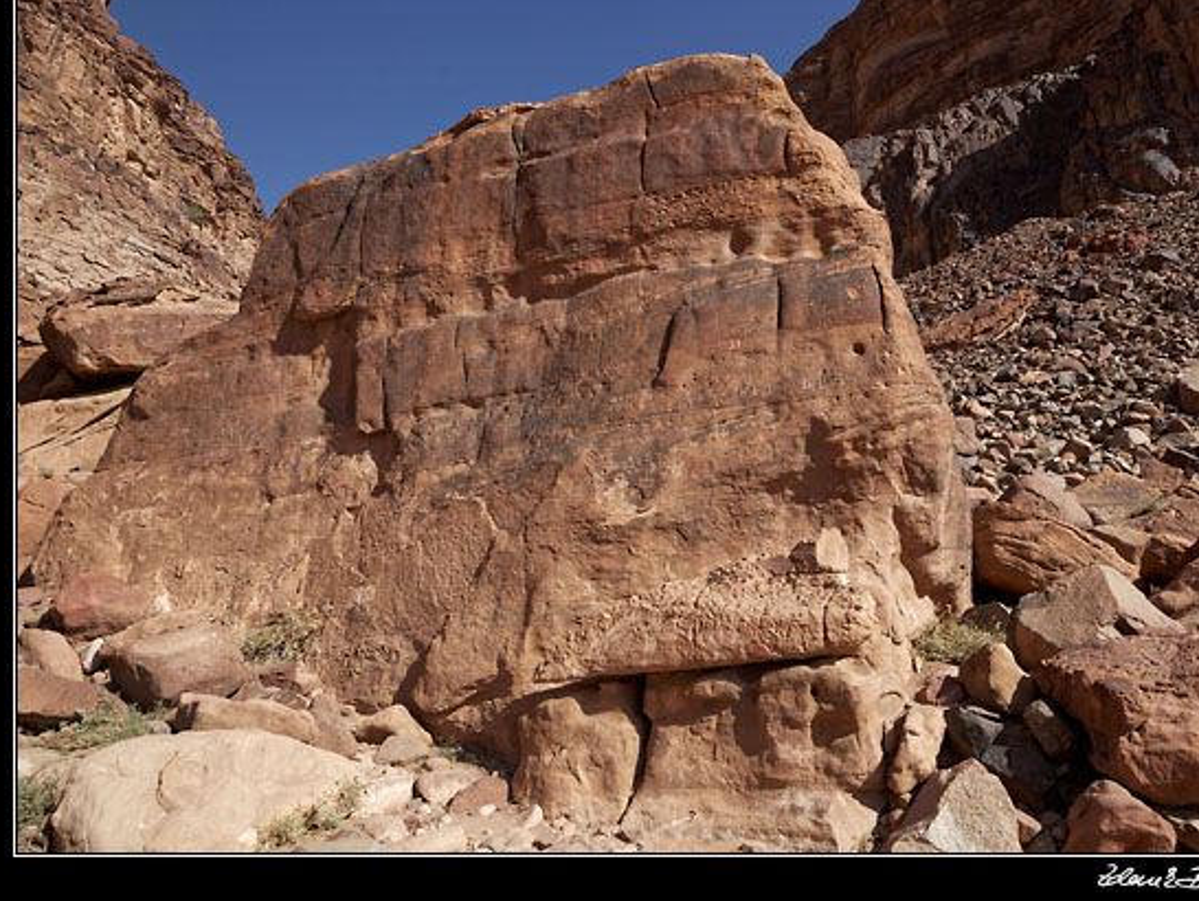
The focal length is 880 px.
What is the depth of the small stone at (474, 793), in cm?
516.8
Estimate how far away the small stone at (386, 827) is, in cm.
473.8
